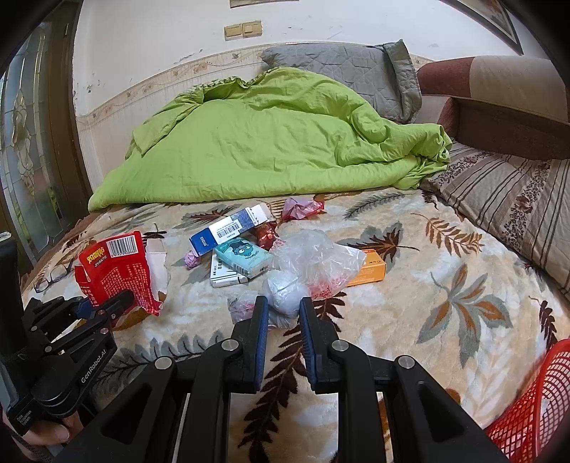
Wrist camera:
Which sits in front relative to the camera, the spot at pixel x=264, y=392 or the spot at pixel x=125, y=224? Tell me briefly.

The spot at pixel x=264, y=392, by the look of it.

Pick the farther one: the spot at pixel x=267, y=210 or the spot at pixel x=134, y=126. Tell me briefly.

the spot at pixel x=134, y=126

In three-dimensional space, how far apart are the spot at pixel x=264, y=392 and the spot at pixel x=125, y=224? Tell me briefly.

Roughly 23.7 inches.

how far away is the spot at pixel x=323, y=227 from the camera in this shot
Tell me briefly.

I'd say 15.8 inches.

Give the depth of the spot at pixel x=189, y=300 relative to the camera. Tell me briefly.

About 10.5 inches.

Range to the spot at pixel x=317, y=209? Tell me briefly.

Its depth is about 15.9 inches.

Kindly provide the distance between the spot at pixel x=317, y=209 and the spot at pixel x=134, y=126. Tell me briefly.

approx 42.6 inches

